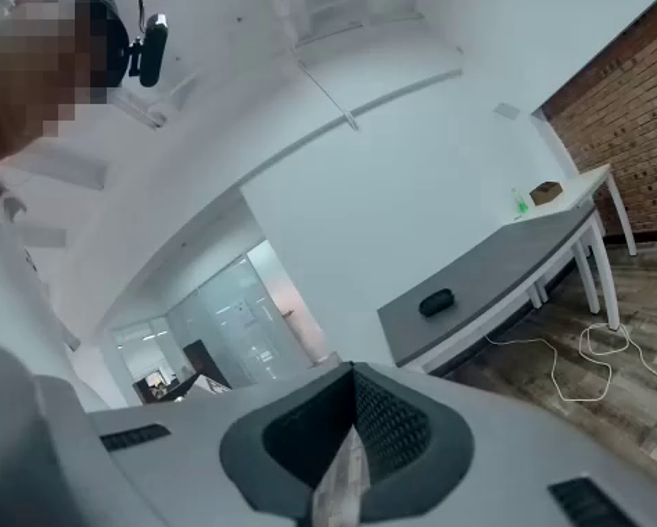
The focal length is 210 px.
Distance of the spot at pixel (225, 290) from the lens?
a: 3.69 m
b: 7.90 m
Answer: a: 3.69 m
Distance of the spot at pixel (266, 325) from the lens?
a: 7.78 m
b: 3.60 m
c: 1.66 m
Answer: b: 3.60 m
Distance of the spot at pixel (387, 205) from the lens?
a: 1.40 m
b: 1.96 m
c: 0.71 m
d: 0.99 m
Answer: a: 1.40 m
Distance of the spot at pixel (176, 178) from the lens?
a: 2.39 m
b: 1.62 m
Answer: b: 1.62 m
Distance of the spot at pixel (521, 393) from the lens?
a: 0.53 m
b: 0.83 m
Answer: b: 0.83 m
Distance of the spot at pixel (462, 293) from the lens?
a: 1.81 m
b: 0.39 m
c: 0.83 m
d: 0.18 m
Answer: c: 0.83 m
Where along the depth axis is the spot at pixel (319, 190), counting from the camera?
a: 1.47 m
b: 0.89 m
Answer: a: 1.47 m
Please compute the straight-line distance between the spot at pixel (387, 205) and the spot at pixel (462, 293).
a: 0.81 m
b: 0.49 m
Answer: a: 0.81 m
